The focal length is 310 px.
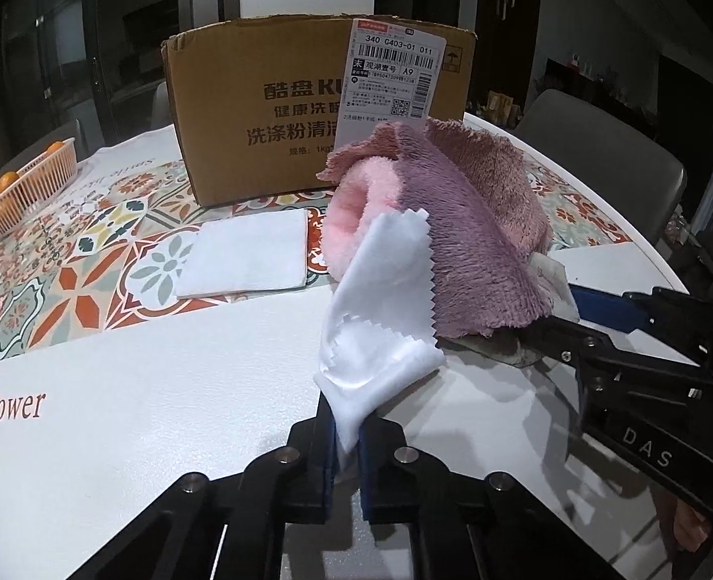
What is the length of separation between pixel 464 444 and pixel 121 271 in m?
0.242

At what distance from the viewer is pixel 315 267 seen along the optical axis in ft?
0.598

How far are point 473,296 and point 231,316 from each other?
0.393ft

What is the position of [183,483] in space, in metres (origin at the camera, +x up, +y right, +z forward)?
(-0.048, -0.044, 0.058)

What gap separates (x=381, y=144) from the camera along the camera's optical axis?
0.416ft

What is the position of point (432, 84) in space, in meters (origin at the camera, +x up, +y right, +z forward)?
(0.163, 0.061, 0.199)

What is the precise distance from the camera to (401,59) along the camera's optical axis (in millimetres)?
180

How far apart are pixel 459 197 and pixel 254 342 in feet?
0.373

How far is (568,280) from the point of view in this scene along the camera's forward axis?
0.191m

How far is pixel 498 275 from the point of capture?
0.350 ft

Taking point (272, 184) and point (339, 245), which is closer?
point (339, 245)

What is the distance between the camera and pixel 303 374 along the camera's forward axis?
13.3 centimetres

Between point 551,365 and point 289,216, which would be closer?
point 551,365

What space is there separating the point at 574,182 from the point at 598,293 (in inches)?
12.55

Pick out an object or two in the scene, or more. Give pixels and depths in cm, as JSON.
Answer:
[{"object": "cardboard box", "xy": [248, 116], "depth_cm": 18.7}, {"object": "folded white cloth", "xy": [248, 256], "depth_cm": 18.2}, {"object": "white pinked-edge cloth", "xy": [379, 327], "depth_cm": 11.5}]

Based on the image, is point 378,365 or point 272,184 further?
point 272,184

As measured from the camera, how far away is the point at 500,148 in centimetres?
13.6

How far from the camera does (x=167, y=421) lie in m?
0.111
